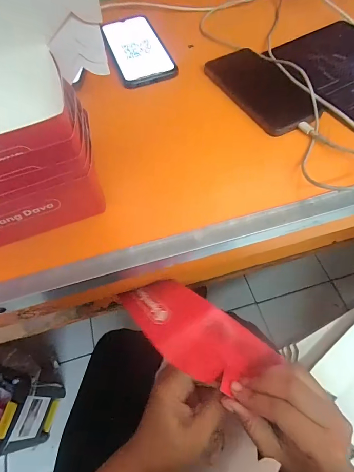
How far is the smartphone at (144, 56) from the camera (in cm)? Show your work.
Edges: (125, 18), (153, 83)
Real size across the line of sight ≈ 10.8 cm
Size in the image = √((153 - 125)² + (83 - 18)²) = 71 px
Focal length ≈ 300 px
Distance = focal length × real size / size in the image = 300 × 10.8 / 71 = 45.6 cm
